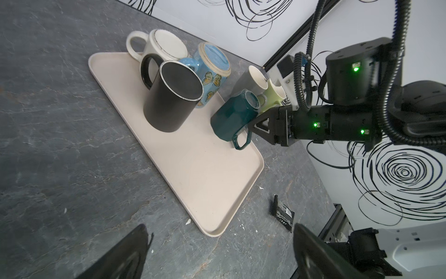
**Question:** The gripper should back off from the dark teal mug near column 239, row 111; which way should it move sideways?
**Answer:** left

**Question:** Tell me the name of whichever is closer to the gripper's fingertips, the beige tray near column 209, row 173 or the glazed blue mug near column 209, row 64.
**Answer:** the beige tray

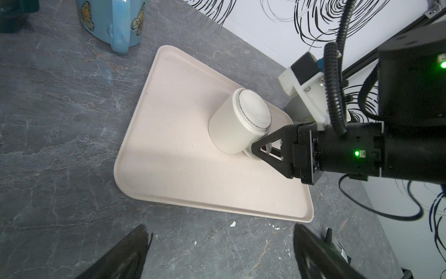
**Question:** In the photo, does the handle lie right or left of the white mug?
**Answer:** left

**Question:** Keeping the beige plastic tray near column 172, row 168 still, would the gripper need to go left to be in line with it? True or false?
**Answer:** true

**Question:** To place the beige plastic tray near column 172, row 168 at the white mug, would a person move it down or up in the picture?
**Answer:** up

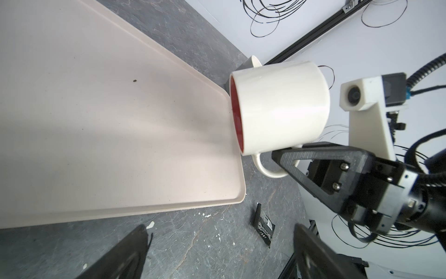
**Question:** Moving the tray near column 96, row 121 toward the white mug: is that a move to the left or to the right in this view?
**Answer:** right

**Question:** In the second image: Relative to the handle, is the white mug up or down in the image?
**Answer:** down

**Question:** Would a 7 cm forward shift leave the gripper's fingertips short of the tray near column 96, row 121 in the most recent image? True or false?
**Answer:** true

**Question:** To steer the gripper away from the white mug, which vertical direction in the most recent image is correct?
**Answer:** down

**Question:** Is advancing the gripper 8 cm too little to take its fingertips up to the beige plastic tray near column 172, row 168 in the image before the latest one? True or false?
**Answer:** true

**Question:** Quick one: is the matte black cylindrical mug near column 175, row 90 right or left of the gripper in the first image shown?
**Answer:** left

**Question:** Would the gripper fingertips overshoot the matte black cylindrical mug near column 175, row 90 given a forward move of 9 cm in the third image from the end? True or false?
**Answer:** false

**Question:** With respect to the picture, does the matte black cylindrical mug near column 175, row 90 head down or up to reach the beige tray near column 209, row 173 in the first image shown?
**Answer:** down

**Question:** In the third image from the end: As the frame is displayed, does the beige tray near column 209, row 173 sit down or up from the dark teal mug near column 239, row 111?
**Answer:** down

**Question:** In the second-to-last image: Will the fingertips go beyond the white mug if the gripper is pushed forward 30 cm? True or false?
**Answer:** true

